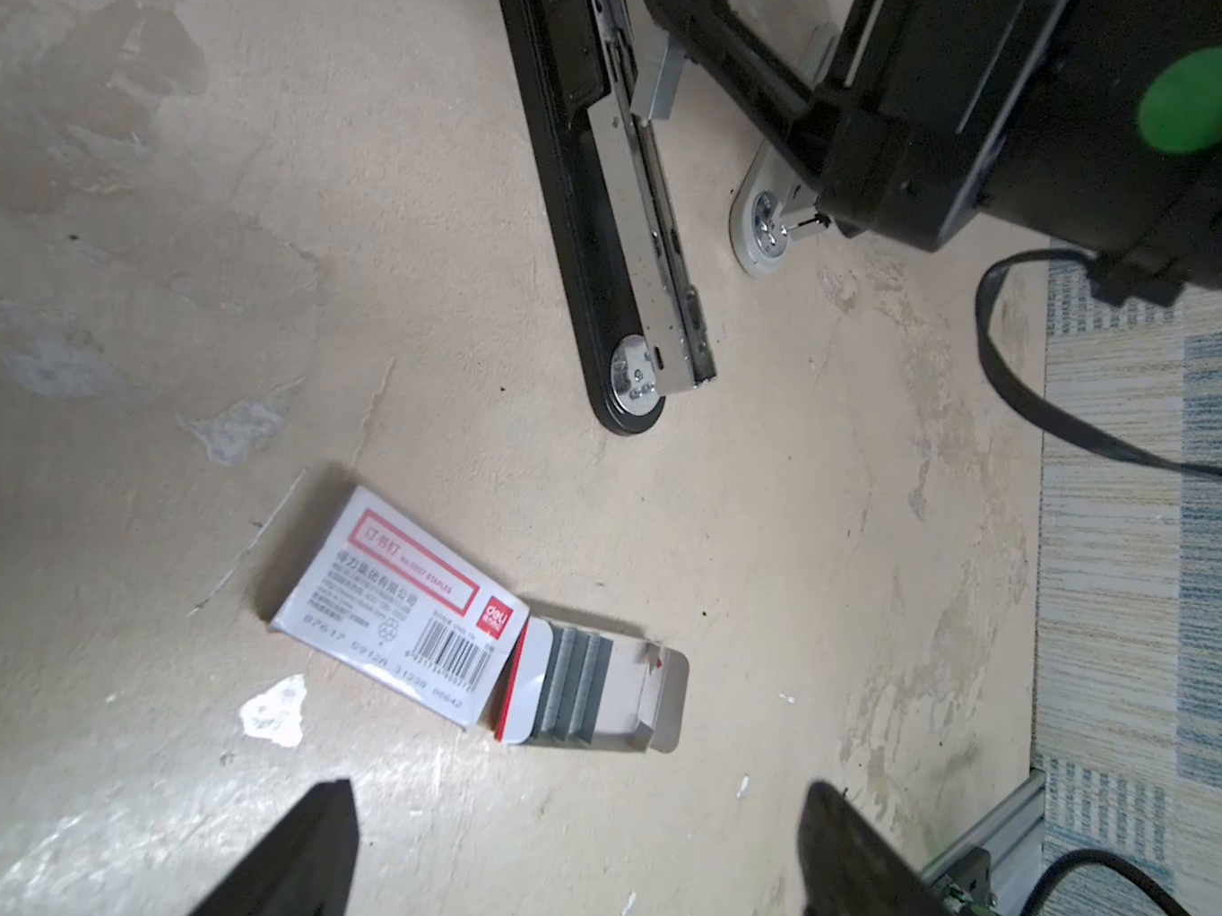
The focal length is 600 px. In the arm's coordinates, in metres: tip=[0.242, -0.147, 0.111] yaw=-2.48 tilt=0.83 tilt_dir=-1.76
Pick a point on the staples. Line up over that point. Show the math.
Staples: pixel (570, 688)
Where the gripper would land: (341, 678)
Gap right in the picture ≈ 0.079 m
Gap up in the picture ≈ -0.016 m
Picture right, in the arm's axes = (cos(yaw), sin(yaw)) = (cos(-2.48), sin(-2.48)) = (-0.789, -0.614)
Picture up, in the arm's axes = (-sin(yaw), cos(yaw)) = (0.614, -0.789)
Move = gap right × picture right + gap up × picture up = 0.079 × (-0.789, -0.614) + (-0.016) × (0.614, -0.789) = (-0.072, -0.036) m
New position = tip + move = (0.242, -0.147) + (-0.072, -0.036) = (0.170, -0.183) m
Length of the move = √((-0.072)² + (-0.036)²) = 0.080 m
Lined up before the move (within 0.02 m)? 0.080 ≥ 0.02, so no
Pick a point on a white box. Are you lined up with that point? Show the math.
White box: pixel (400, 594)
Where the gripper would land: (341, 678)
Gap right in the picture ≈ 0.012 m
Gap up in the picture ≈ 0.022 m
Picture right, in the arm's axes = (cos(yaw), sin(yaw)) = (cos(-2.48), sin(-2.48)) = (-0.789, -0.614)
Picture up, in the arm's axes = (-sin(yaw), cos(yaw)) = (0.614, -0.789)
Move = gap right × picture right + gap up × picture up = 0.012 × (-0.789, -0.614) + 0.022 × (0.614, -0.789) = (0.004, -0.025) m
New position = tip + move = (0.242, -0.147) + (0.004, -0.025) = (0.246, -0.172) m
Length of the move = √(0.004² + (-0.025)²) = 0.025 m
Lined up (within 0.02 m)? 0.025 ≥ 0.02, so no
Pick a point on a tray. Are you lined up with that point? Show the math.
Tray: pixel (655, 705)
Where the gripper would land: (341, 678)
Gap right in the picture ≈ 0.120 m
Gap up in the picture ≈ -0.029 m
Picture right, in the arm's axes = (cos(yaw), sin(yaw)) = (cos(-2.48), sin(-2.48)) = (-0.789, -0.614)
Picture up, in the arm's axes = (-sin(yaw), cos(yaw)) = (0.614, -0.789)
Move = gap right × picture right + gap up × picture up = 0.120 × (-0.789, -0.614) + (-0.029) × (0.614, -0.789) = (-0.112, -0.051) m
New position = tip + move = (0.242, -0.147) + (-0.112, -0.051) = (0.130, -0.198) m
Length of the move = √((-0.112)² + (-0.051)²) = 0.123 m
Lined up (within 0.02 m)? 0.123 ≥ 0.02, so no
